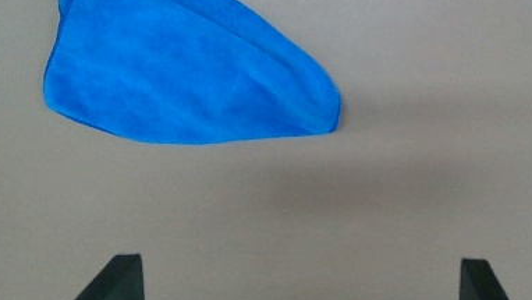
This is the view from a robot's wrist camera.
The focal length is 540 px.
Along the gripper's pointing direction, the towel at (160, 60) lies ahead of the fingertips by 39.2 cm.
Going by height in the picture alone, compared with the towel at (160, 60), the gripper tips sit lower.
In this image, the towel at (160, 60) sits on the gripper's left.
